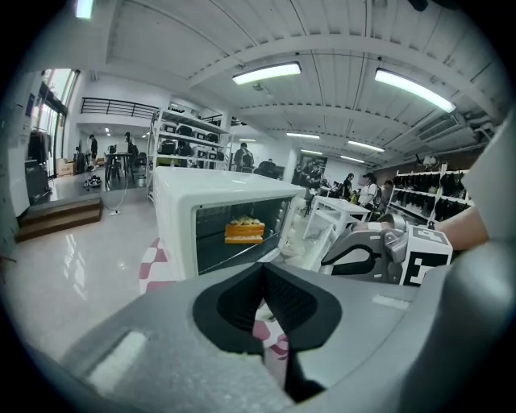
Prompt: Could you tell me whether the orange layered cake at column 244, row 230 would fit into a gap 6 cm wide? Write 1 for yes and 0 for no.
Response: 0

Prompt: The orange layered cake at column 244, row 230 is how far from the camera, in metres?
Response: 0.328 m from the camera.

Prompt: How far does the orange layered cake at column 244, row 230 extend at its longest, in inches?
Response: Best guess, 4.3 in.

